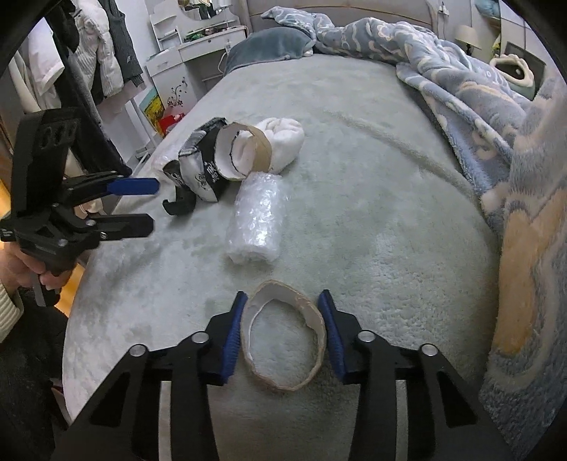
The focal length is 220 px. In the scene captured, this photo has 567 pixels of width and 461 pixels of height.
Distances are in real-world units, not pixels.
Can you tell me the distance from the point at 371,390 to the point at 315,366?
0.054m

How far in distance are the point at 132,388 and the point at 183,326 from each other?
79mm

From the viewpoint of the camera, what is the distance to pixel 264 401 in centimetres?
9.0

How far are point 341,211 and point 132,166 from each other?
4.951 ft

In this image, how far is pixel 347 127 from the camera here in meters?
0.233

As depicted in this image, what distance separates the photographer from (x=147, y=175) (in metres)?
0.249

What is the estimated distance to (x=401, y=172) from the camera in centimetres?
17.6

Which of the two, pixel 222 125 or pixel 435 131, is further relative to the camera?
pixel 435 131

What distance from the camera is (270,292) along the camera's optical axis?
0.396 ft

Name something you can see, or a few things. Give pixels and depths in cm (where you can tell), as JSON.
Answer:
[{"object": "white dresser", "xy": [177, 71], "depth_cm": 109.8}, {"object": "cardboard tape ring", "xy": [284, 337]}]

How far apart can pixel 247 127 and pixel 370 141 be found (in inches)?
5.41

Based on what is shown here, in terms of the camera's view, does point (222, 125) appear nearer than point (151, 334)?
No

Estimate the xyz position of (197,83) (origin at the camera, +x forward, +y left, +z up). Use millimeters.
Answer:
(1301, 681, 1232)

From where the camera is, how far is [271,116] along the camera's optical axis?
28.3 centimetres

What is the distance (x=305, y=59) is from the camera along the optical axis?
61.2cm

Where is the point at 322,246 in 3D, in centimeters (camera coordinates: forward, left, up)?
(14.2, -2.6, -0.5)

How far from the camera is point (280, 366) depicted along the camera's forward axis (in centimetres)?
10.2

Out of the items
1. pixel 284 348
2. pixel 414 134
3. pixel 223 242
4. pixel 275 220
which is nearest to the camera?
pixel 284 348
